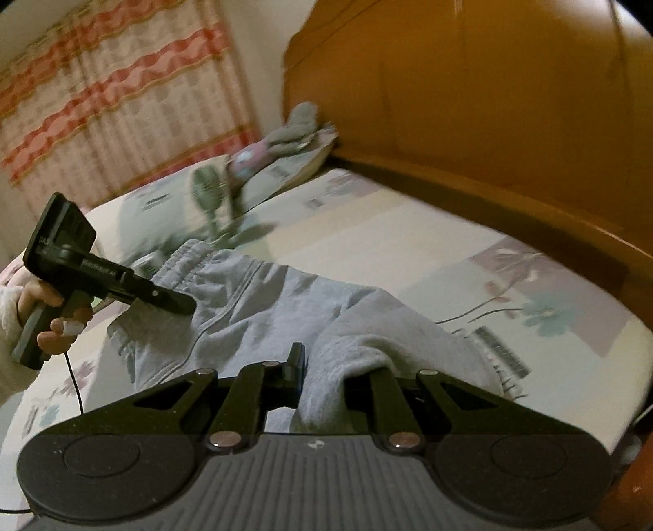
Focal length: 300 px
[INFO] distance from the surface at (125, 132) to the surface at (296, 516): 267 centimetres.
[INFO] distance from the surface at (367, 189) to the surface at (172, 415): 70 centimetres.
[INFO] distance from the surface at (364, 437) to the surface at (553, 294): 32 centimetres.
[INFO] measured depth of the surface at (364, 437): 6 centimetres.
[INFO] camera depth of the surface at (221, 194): 61 centimetres.
